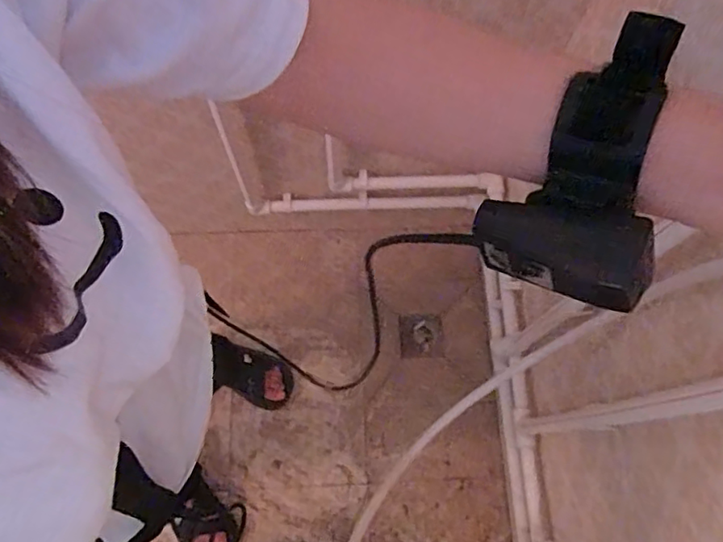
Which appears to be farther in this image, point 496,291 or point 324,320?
point 324,320

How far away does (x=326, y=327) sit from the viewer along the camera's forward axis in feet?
4.70

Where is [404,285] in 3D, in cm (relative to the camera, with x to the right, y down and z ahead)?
(11.0, 3.8, 147.1)

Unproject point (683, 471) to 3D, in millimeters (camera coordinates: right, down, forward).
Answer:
(327, 203, 585)

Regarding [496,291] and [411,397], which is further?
[411,397]

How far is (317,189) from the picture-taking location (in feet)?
4.14

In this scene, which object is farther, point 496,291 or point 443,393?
point 443,393

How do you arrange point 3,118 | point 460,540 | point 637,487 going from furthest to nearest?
point 460,540 → point 637,487 → point 3,118

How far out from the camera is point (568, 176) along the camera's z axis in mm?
236

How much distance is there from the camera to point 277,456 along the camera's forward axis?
133.0 centimetres

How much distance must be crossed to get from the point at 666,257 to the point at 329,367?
3.028 feet

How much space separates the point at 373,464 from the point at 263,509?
27.0 centimetres

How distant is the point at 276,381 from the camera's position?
1343 mm

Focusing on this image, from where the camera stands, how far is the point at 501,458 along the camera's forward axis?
129.8 cm

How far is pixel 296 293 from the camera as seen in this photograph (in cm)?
145.3

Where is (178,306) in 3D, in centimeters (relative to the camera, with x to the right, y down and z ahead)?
(-9.4, 1.9, 29.7)

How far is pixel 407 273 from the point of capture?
1.48m

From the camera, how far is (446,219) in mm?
1417

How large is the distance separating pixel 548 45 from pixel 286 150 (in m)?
0.52

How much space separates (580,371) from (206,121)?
73.1 cm

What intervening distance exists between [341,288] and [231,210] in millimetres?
337

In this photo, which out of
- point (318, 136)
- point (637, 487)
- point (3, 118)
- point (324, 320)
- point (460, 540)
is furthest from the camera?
point (324, 320)

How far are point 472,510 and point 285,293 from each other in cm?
66.9
